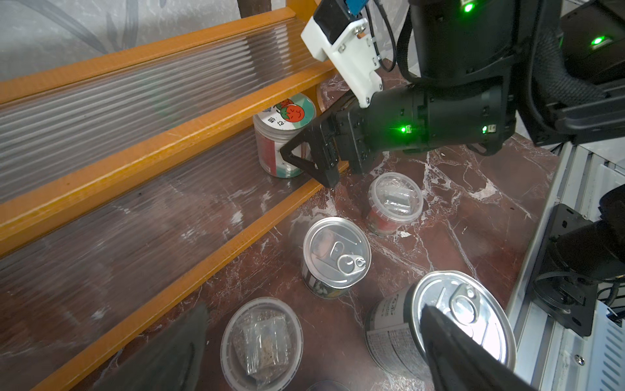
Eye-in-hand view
tool tip to the lid at column 287, row 113 along axis = 23.5 cm.
the lid at column 287, row 113 in-plane end effector correction = 3.1 cm left, 4.7 cm up.
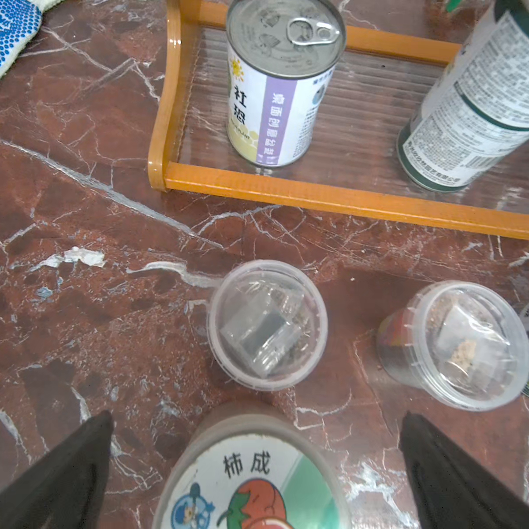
tool tip to the purple-label tin at column 279, row 87 along axis = 14.1 cm.
the purple-label tin at column 279, row 87 in-plane end effector correction = 1.5 cm right, 9.5 cm up.
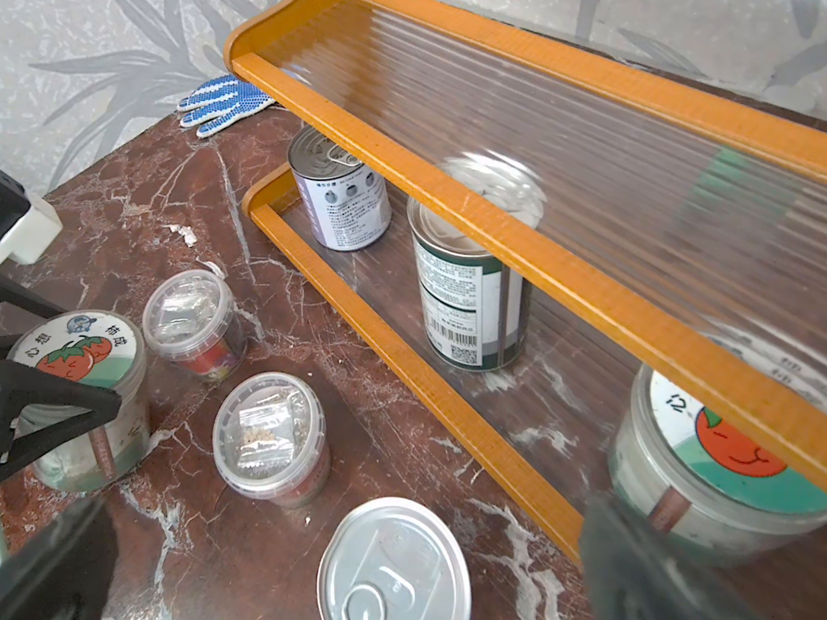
tool tip to the pull-tab tin at column 391, row 579 along axis = 8.9 cm.
the pull-tab tin at column 391, row 579 in-plane end effector correction = 2.2 cm right, 16.6 cm down.
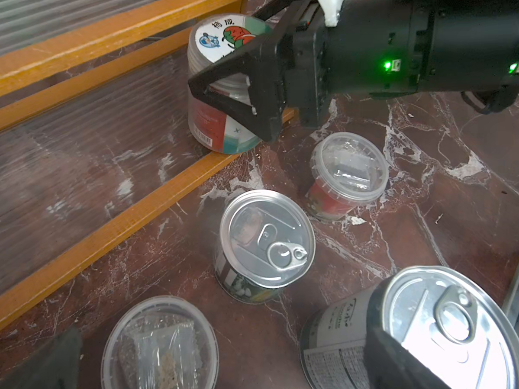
tool tip to the tomato-lidded jar at column 209, row 49 along axis = 18.4 cm.
the tomato-lidded jar at column 209, row 49 in-plane end effector correction = 0.8 cm left, 7.1 cm up.
